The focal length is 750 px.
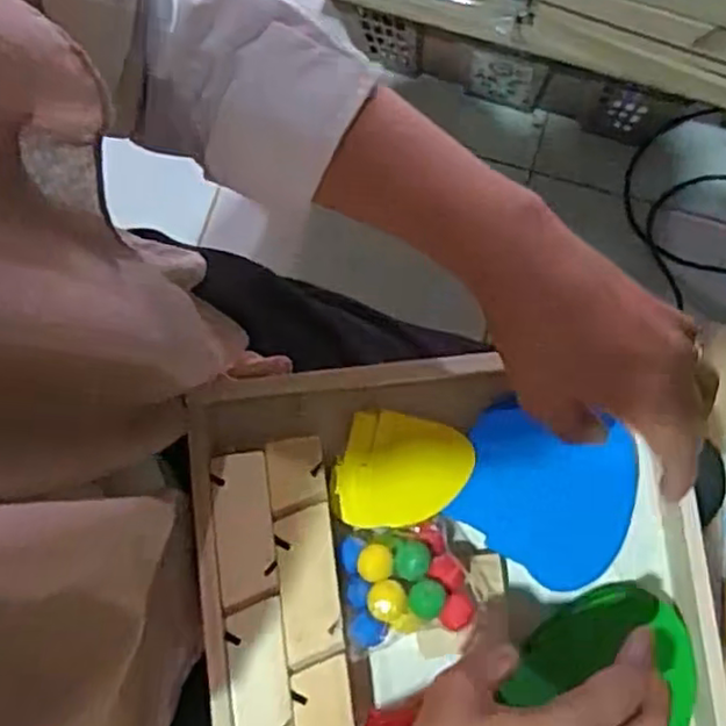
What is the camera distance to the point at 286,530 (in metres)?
0.400

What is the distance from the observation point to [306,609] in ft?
1.299

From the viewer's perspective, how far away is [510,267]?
12.32 inches

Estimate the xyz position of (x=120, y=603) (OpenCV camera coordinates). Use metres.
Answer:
(-0.093, 0.094, 0.303)

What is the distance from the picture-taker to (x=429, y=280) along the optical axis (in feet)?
2.191

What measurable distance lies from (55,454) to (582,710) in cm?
22.8

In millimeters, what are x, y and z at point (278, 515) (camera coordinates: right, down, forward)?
(-42, 80, 402)

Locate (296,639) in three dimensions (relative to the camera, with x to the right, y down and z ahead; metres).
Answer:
(-0.032, 0.144, 0.394)

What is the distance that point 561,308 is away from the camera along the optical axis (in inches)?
12.29

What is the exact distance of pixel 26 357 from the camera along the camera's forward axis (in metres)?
0.232

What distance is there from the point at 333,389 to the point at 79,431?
0.170 meters

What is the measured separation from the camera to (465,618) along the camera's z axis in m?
0.402

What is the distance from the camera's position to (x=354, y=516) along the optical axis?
16.45 inches

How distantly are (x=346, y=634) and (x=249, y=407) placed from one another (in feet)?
0.439

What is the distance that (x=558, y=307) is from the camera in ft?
1.025
